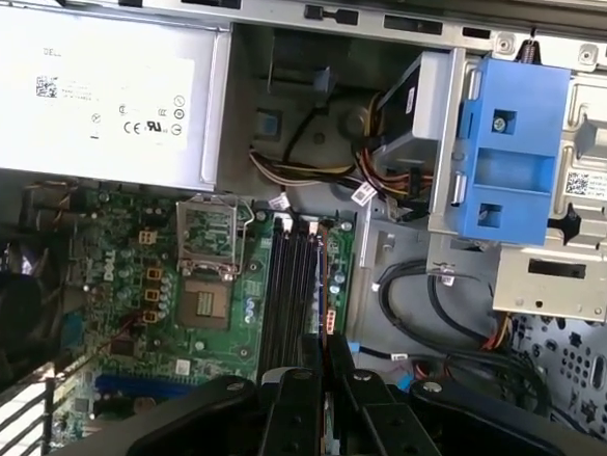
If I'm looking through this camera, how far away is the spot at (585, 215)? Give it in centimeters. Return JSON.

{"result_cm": 19.9}

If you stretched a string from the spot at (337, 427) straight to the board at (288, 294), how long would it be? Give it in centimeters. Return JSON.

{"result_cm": 22.2}

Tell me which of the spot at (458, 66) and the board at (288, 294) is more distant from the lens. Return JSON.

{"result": "board at (288, 294)"}

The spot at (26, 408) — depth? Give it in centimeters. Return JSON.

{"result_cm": 31.8}

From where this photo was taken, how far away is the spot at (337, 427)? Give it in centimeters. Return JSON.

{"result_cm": 12.0}

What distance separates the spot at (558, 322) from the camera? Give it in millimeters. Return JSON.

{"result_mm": 300}

